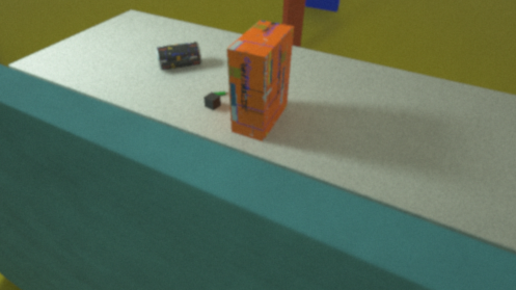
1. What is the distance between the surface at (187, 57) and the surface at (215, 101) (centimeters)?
21.4 centimeters
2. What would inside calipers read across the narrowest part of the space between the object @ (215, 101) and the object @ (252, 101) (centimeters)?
7.2 centimeters
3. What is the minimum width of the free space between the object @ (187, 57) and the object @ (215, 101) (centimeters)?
17.5 centimeters
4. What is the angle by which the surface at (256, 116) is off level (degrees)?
90°
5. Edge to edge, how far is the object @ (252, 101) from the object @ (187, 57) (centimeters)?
22.7 centimeters
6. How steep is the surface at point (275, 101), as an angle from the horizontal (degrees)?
90°
